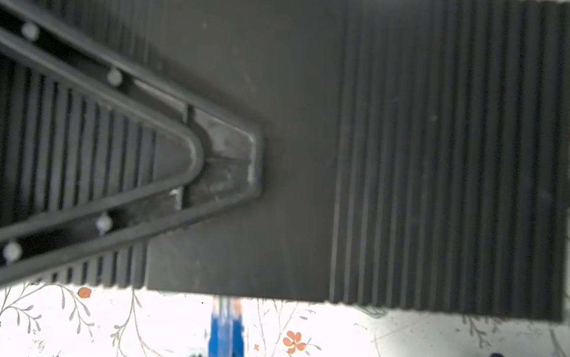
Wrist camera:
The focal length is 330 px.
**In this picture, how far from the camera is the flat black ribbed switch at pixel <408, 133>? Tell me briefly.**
Maybe 7.7cm.

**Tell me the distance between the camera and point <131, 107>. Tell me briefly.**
Close to 5.9cm.

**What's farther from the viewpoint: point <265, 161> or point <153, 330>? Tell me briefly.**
It would be point <153, 330>.

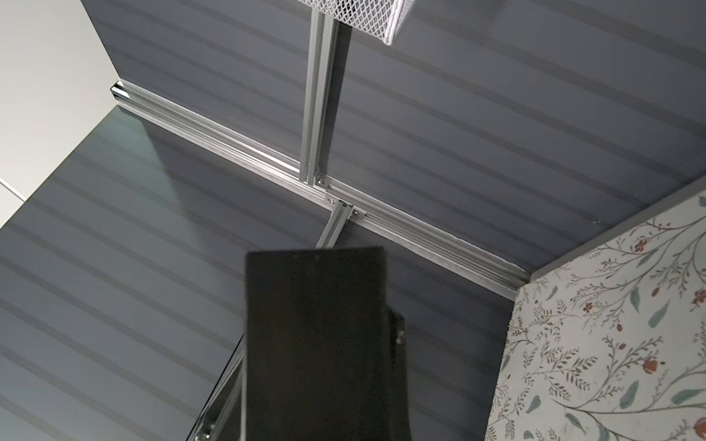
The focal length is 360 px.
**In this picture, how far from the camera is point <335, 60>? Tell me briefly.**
Maybe 52.3cm.

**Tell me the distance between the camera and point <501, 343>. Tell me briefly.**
Close to 70.4cm.

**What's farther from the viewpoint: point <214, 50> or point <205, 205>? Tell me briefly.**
It would be point <205, 205>.

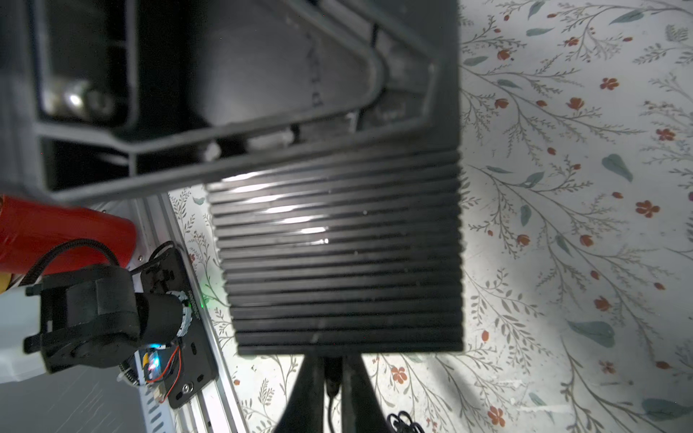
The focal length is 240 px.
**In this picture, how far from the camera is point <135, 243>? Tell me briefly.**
Maybe 42.2cm.

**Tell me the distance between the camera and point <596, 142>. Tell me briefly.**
Close to 26.6cm.

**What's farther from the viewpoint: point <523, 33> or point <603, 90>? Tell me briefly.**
It would be point <523, 33>.

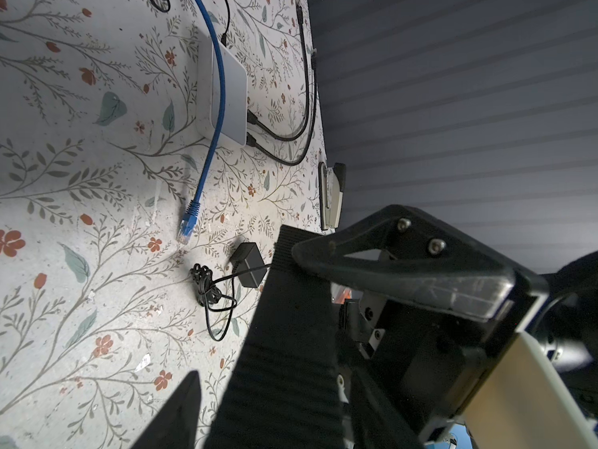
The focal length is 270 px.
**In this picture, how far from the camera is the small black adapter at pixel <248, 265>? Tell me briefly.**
Maybe 35.2cm.

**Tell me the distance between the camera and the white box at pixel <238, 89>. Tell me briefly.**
Close to 34.8cm.

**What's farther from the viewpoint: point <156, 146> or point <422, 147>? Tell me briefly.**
It would be point <422, 147>.

